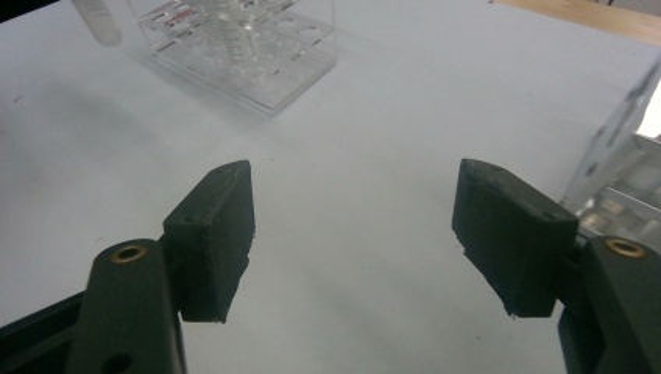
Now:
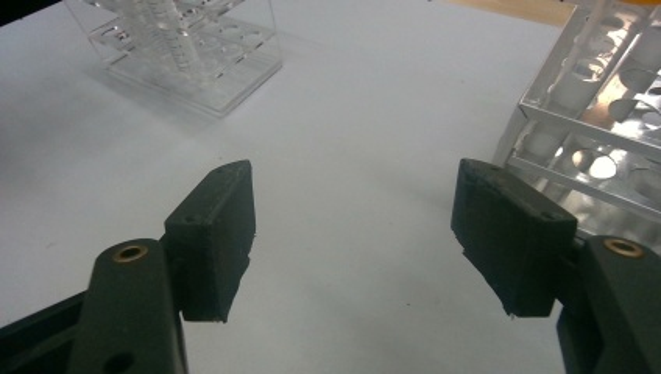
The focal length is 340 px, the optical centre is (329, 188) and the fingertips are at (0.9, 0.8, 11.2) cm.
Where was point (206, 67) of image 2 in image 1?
[261, 62]
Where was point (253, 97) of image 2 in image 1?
[306, 96]
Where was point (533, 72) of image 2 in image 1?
[611, 89]
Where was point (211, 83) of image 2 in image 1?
[265, 79]
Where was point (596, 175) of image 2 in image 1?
out of view
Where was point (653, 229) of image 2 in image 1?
out of view
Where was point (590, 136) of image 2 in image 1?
out of view
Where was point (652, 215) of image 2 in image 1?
out of view
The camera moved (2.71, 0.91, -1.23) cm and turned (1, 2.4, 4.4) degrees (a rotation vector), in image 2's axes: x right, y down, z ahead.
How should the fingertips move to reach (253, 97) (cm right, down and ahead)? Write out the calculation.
Same point in image 1: (306, 96)
Lens distortion: small
With the camera's turn undone = (306, 96) rotated by (-1, -2.4, -4.4) degrees = (285, 105)
Parallax in x = 285 - 253 = 32 px
Pixels from centre = 285 - 329 = -44 px
Depth = (focal length * move right - pixels from centre * move ahead) / parallax = (340 * 2.71 - (-44) * (-1.23)) / 32 = (921.4 - 54.12) / 32 = 867.28 / 32 = 27.1 cm
Right of the camera = (x - centre x) * depth / focal length = (253 - 329) * 27.1 / 340 = -6.1 cm
Down from the camera = (y - centre y) * depth / focal length = (97 - 188) * 27.1 / 340 = -7.3 cm
Offset = (right, down, depth) - fingertips = (-6.1, -7.3, 27.1) - (0.9, 0.8, 11.2) = (-7.0, -8.1, 15.9) cm
Between the fingers? no
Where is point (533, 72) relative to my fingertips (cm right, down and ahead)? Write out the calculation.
Same point in image 1: (611, 89)
Lens distortion: small
With the camera's turn undone = (611, 89) rotated by (-1, -2.4, -4.4) degrees = (579, 79)
Parallax in x = 579 - 533 = 46 px
Pixels from centre = 579 - 329 = 250 px
Depth = (focal length * move right - pixels from centre * move ahead) / parallax = (340 * 2.71 - 250 * (-1.23)) / 46 = (921.4 - (-307.5)) / 46 = 1228.9 / 46 = 26.7 cm
Right of the camera ~ 16.3 cm
Down from the camera ~ -9.2 cm
Offset = (right, down, depth) - fingertips = (16.3, -9.2, 26.7) - (0.9, 0.8, 11.2) = (15.4, -10.0, 15.5) cm
Between the fingers? no
